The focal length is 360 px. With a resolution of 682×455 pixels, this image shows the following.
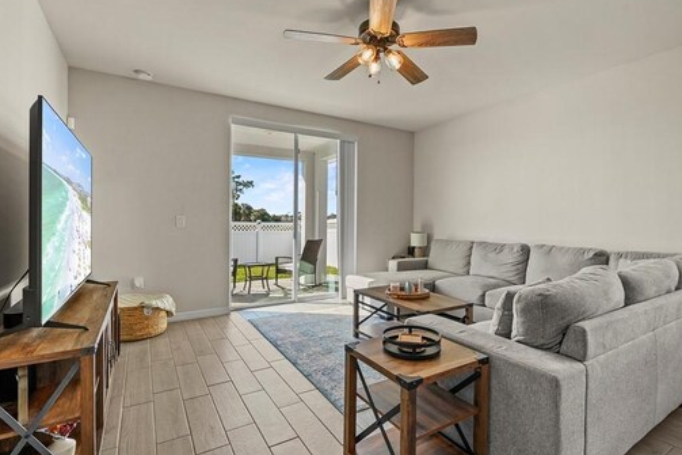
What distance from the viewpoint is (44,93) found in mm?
2685

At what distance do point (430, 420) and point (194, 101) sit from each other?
4.03 meters

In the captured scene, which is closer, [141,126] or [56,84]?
[56,84]

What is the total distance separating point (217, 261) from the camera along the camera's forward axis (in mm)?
4306

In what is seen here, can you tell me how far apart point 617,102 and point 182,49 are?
3.95 meters

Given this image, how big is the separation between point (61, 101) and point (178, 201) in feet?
4.28

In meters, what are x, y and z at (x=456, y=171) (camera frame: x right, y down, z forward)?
(1.65, -0.79, 5.04)

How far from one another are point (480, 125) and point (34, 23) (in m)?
4.41

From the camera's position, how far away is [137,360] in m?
3.00

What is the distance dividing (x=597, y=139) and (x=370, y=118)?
2.77 meters

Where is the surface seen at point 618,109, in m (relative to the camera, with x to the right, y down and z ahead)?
(2.61, -1.10, 3.22)

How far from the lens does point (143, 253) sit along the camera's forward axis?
3939 mm

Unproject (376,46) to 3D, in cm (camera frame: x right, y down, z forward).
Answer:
(25, -122, 244)

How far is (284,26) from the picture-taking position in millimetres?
2743

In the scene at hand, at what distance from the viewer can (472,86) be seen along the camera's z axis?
3.79 metres

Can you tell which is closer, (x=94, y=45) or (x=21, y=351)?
(x=21, y=351)

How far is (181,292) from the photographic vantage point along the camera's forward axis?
411 cm

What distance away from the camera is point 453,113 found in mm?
4812

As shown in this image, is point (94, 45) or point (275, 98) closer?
point (94, 45)

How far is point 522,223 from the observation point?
4.16 metres

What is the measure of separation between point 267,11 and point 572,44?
2412 mm

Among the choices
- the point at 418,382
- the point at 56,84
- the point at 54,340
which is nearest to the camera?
the point at 418,382

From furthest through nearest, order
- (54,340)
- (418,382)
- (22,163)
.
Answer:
(22,163) → (54,340) → (418,382)
